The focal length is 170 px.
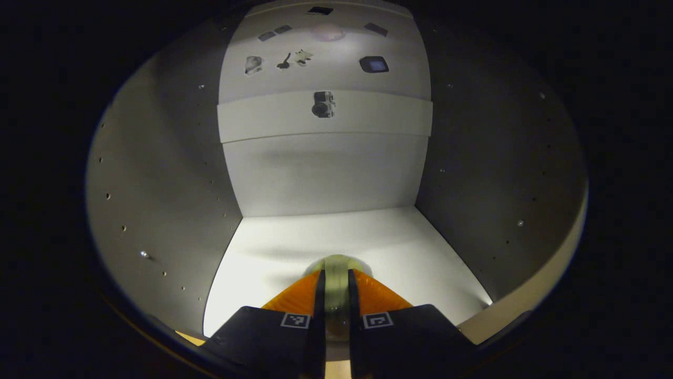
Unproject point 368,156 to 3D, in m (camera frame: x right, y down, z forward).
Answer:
(0.055, -0.067, 0.268)

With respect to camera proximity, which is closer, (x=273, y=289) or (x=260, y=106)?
(x=273, y=289)

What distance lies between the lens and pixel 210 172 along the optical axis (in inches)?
7.69

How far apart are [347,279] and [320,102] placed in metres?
0.250

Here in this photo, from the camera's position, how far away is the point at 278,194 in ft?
0.936

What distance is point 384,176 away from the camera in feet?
0.957

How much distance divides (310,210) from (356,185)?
101 millimetres

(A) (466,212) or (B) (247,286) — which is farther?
(A) (466,212)

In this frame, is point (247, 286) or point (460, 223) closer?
point (247, 286)

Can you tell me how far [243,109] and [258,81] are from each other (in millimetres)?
56

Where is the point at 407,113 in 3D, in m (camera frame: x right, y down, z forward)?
(0.120, -0.147, 0.232)

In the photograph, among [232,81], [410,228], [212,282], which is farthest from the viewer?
[410,228]

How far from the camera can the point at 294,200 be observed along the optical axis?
296 mm

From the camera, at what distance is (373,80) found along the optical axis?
201 mm

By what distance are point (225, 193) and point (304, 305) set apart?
0.242 metres

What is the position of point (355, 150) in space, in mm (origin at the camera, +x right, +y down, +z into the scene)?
(34, -74, 261)

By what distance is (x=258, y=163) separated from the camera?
251 millimetres

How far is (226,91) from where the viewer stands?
18.0 centimetres

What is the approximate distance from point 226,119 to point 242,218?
0.213m

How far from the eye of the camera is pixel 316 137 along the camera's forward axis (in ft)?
0.796

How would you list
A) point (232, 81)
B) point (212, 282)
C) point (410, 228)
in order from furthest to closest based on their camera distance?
point (410, 228) > point (232, 81) > point (212, 282)

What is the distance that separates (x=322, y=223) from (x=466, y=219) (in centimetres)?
24.1

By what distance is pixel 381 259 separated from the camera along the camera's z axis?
21.6cm
